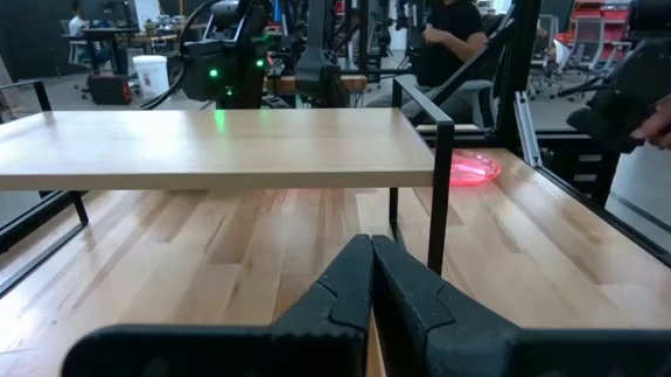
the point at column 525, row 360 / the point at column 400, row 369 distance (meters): 0.043
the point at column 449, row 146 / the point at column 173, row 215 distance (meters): 0.401
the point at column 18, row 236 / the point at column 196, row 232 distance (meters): 0.208
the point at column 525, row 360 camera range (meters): 0.035
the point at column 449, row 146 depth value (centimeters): 23.7
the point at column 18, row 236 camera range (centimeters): 45.0
